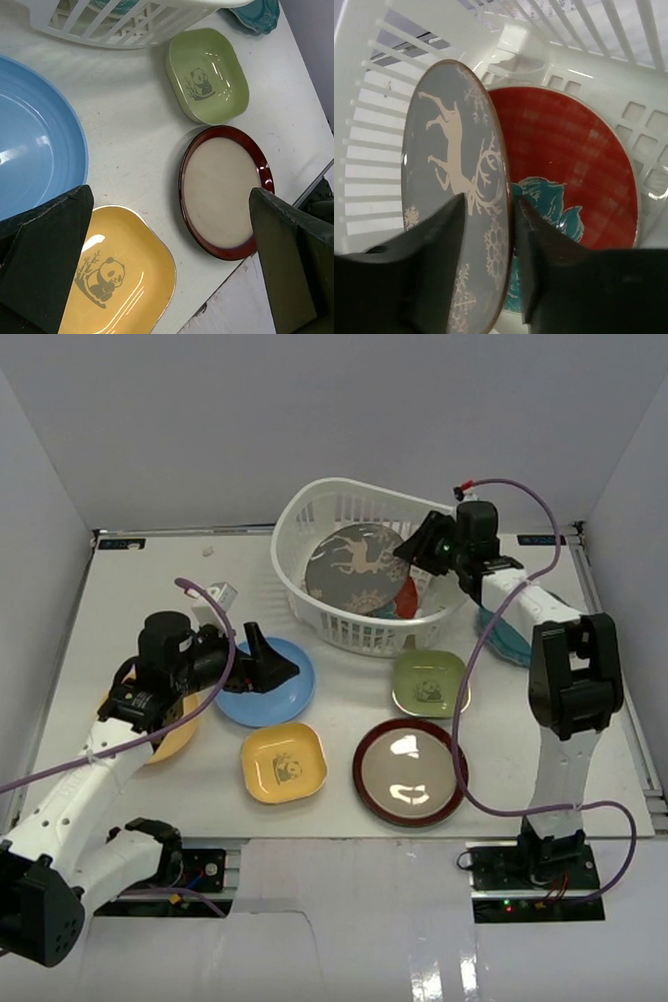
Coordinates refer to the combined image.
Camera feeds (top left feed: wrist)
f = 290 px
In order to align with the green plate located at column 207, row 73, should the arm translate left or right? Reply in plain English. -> From what I can see, right.
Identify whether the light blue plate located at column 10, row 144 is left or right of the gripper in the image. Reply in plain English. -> Looks like left.
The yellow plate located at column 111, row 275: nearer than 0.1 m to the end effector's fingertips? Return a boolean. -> false
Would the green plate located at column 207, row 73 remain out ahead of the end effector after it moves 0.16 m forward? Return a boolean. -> true
